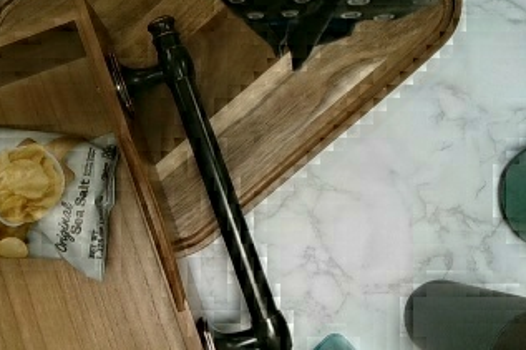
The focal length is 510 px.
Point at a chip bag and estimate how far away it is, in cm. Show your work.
Location: (14, 201)
Edges: (4, 257), (18, 130)
Size in pixels = √((18 - 4)² + (257 - 130)²) = 128 px
Physical size ≈ 10.9 cm
Distance = focal length × physical size / size in pixels = 510 × 10.9 / 128 = 43.4 cm
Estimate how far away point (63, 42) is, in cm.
43.1
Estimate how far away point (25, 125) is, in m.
0.475
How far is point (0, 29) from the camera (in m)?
0.506
